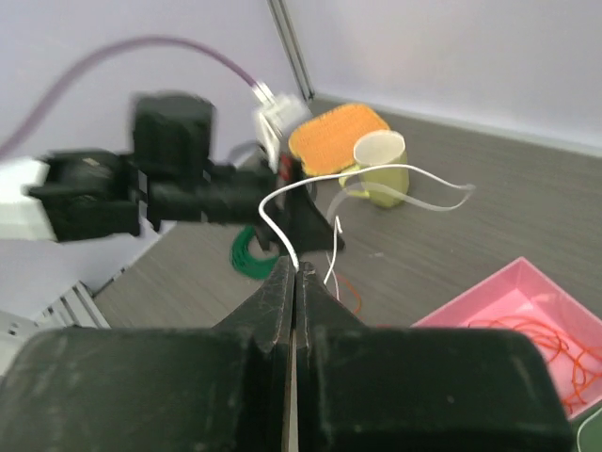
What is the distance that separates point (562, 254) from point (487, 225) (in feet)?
0.336

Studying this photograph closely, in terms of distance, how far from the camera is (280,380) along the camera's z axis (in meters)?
0.057

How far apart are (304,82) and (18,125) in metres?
0.639

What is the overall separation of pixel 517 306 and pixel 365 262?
216mm

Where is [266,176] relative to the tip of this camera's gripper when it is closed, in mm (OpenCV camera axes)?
(-32, -65, 209)

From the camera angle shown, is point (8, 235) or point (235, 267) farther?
point (235, 267)

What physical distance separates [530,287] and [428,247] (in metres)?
0.153

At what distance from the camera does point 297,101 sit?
0.349 metres

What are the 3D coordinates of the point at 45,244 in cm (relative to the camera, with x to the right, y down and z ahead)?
(-49.6, 3.6, 70.3)

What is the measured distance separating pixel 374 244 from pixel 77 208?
42.8 cm

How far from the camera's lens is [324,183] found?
2.402ft

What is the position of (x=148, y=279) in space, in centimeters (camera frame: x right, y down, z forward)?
(-30.1, 10.5, 71.6)

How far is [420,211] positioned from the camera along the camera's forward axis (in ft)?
2.006

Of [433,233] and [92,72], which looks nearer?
[433,233]

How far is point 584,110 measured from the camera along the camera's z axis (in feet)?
1.873

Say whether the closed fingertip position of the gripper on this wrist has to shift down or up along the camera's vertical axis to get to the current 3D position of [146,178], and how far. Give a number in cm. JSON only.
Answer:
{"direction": "up", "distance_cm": 5.9}

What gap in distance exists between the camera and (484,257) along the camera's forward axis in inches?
20.61

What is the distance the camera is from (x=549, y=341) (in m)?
0.426

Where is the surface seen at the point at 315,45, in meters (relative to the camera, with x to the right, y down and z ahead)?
(0.031, -0.426, 0.870)

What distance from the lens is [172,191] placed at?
33.2 cm

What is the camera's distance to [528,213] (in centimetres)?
54.6

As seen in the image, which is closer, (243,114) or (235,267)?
(235,267)

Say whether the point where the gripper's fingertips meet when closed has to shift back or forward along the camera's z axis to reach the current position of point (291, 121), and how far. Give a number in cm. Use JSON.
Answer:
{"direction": "forward", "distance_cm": 19.5}

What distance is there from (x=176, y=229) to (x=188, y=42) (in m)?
0.379

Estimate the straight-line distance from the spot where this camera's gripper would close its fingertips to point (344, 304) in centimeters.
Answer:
41.5

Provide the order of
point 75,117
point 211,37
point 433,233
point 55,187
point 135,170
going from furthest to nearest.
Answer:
point 211,37 → point 75,117 → point 433,233 → point 135,170 → point 55,187

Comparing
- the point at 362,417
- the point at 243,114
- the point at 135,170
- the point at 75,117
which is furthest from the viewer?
the point at 243,114
